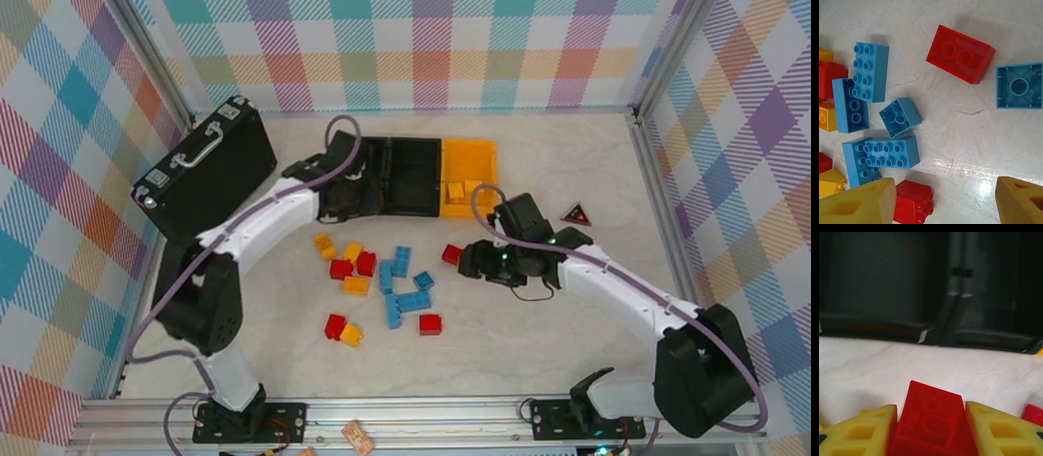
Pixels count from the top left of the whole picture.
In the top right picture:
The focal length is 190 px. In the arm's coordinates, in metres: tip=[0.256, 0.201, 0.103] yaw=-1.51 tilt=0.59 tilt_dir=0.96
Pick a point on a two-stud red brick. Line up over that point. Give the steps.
Two-stud red brick: pixel (960, 53)
Where the gripper would land: (991, 144)
Error right in the picture ≈ -0.019 m
Error up in the picture ≈ 0.078 m
Picture right, in the arm's axes = (cos(yaw), sin(yaw)) = (cos(-1.51), sin(-1.51)) = (0.061, -0.998)
Picture up, in the arm's axes = (-sin(yaw), cos(yaw)) = (0.998, 0.061)
Move = error right * picture right + error up * picture up = -0.019 * (0.061, -0.998) + 0.078 * (0.998, 0.061) = (0.077, 0.024) m
Goal = tip + move = (0.256, 0.201) + (0.077, 0.024) = (0.333, 0.225) m
Length of the move = sqrt(0.077^2 + 0.024^2) = 0.081 m
Lined up before the move (within 0.02 m)? 0.081 >= 0.02, so no
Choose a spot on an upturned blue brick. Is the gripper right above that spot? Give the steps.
Upturned blue brick: pixel (1019, 86)
Where the gripper would land: (991, 144)
Error right in the picture ≈ 0.025 m
Error up in the picture ≈ 0.051 m
Picture right, in the arm's axes = (cos(yaw), sin(yaw)) = (cos(-1.51), sin(-1.51)) = (0.061, -0.998)
Picture up, in the arm's axes = (-sin(yaw), cos(yaw)) = (0.998, 0.061)
Move = error right * picture right + error up * picture up = 0.025 * (0.061, -0.998) + 0.051 * (0.998, 0.061) = (0.052, -0.022) m
Goal = tip + move = (0.256, 0.201) + (0.052, -0.022) = (0.308, 0.179) m
Length of the move = sqrt(0.052^2 + (-0.022)^2) = 0.056 m
Lined up (within 0.02 m)? 0.056 >= 0.02, so no
